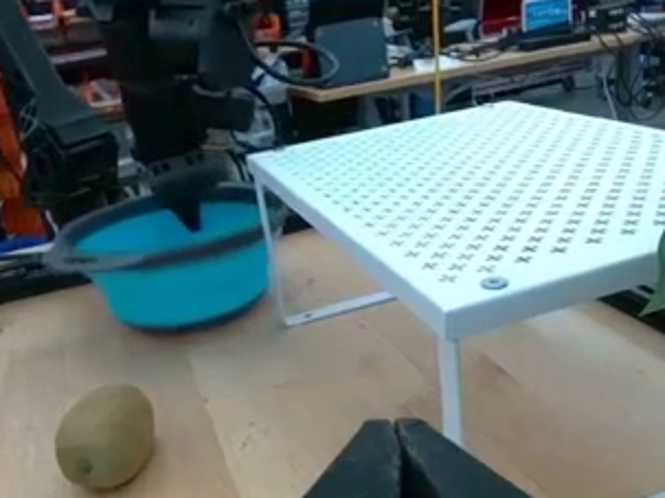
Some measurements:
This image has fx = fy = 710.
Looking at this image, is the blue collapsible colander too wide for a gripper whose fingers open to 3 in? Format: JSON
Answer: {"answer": true}
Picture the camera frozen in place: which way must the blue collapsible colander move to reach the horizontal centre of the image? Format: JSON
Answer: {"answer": "right"}
